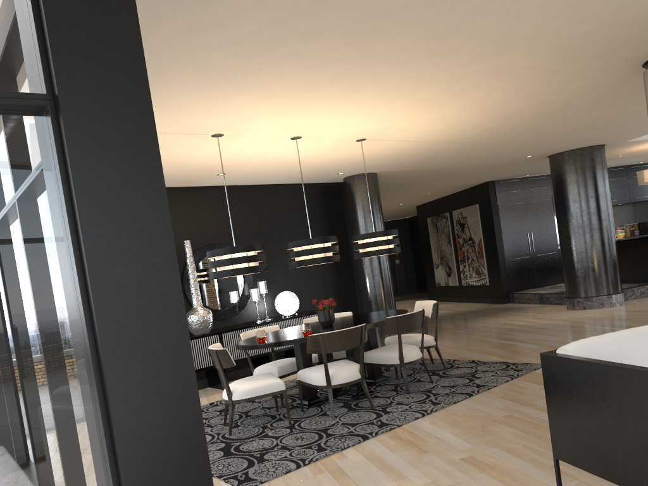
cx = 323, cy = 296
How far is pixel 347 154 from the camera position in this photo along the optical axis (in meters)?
6.98

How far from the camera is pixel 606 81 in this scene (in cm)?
536

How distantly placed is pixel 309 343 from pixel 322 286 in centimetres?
397

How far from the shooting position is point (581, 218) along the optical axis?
9497 mm

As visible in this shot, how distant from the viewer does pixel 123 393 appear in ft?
6.00

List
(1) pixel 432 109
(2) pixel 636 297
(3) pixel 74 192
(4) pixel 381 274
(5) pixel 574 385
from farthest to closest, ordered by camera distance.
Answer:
1. (2) pixel 636 297
2. (4) pixel 381 274
3. (1) pixel 432 109
4. (5) pixel 574 385
5. (3) pixel 74 192

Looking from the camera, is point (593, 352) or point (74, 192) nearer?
point (74, 192)

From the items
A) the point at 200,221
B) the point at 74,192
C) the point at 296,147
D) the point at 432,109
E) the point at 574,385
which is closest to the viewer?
the point at 74,192

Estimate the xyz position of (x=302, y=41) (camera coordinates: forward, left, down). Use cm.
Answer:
(337, 13, -154)

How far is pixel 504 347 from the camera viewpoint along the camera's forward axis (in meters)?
7.28

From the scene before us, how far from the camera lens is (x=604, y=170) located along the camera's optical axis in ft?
30.8

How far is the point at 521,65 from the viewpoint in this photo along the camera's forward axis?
14.6 feet

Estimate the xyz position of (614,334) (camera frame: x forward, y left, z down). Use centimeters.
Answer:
(294, -153, 20)

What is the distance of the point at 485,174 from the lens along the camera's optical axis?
36.5 ft

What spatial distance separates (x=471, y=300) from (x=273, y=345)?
31.3 ft

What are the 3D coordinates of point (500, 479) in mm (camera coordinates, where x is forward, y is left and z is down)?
(3247, -1024, 1066)

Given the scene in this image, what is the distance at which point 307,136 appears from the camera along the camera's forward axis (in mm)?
5758

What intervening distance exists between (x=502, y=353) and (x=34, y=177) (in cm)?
611

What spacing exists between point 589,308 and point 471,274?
410 centimetres

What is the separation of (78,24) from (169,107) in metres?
2.50

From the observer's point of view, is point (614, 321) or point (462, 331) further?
point (462, 331)

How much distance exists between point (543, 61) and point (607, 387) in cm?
299

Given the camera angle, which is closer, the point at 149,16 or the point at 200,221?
the point at 149,16
